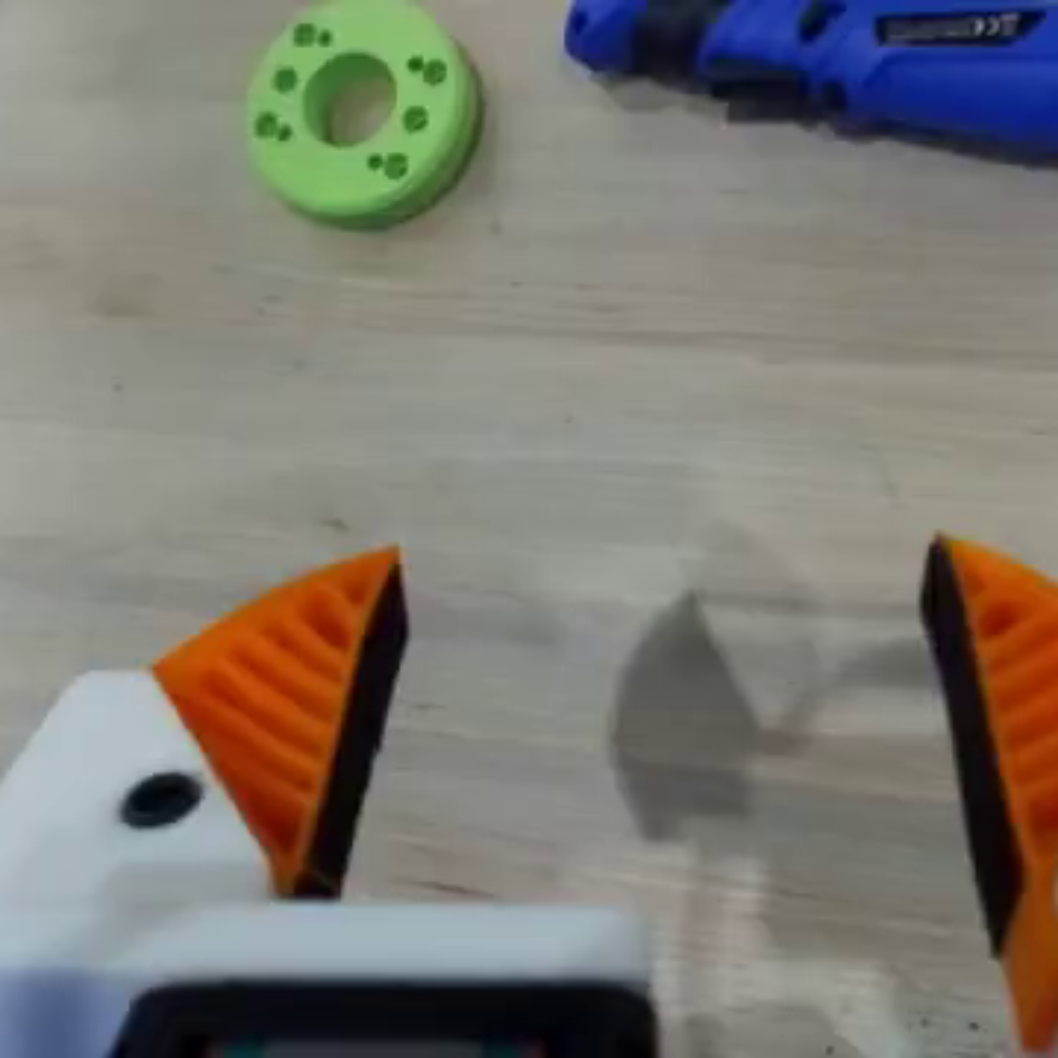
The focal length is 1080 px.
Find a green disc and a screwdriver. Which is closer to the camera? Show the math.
Green disc: pixel (365, 180), depth ~ 39.8 cm
Screwdriver: pixel (1044, 77), depth ~ 33.4 cm
Depths: 33.4 < 39.8
Answer: screwdriver
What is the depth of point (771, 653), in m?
0.369
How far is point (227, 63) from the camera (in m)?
0.441
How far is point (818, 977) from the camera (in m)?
0.354
